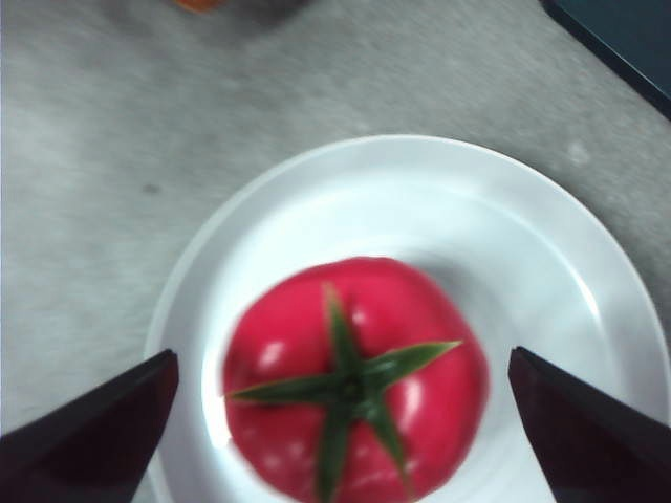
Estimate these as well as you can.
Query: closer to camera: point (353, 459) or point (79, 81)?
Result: point (353, 459)
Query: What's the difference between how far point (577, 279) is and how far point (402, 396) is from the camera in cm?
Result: 5.4
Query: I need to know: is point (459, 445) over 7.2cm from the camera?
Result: Yes
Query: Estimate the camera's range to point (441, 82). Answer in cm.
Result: 20.5
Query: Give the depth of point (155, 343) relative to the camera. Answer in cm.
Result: 19.0
